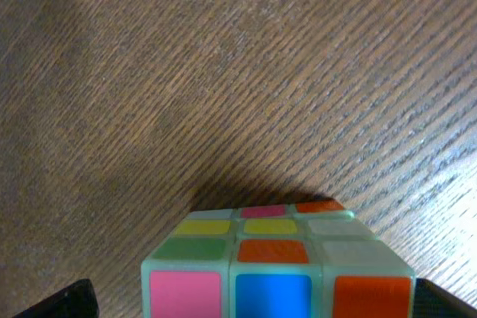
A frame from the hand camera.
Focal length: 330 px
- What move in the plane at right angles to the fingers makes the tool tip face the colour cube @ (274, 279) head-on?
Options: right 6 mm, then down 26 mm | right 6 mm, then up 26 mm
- right 6 mm, then up 26 mm
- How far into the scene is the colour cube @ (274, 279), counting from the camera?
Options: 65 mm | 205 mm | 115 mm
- 65 mm
